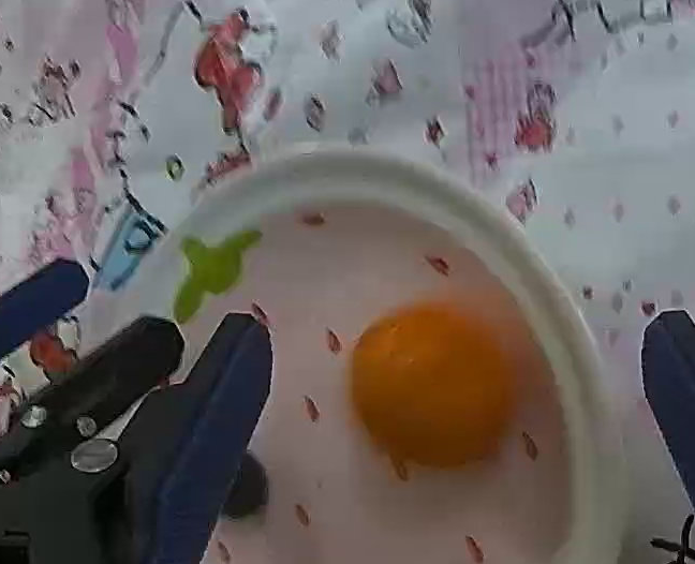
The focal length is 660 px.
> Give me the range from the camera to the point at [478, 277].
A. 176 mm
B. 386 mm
A.
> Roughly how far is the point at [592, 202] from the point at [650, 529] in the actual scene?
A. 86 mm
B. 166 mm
A.
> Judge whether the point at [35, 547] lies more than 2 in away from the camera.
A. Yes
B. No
A.
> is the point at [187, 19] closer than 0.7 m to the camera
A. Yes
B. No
A.
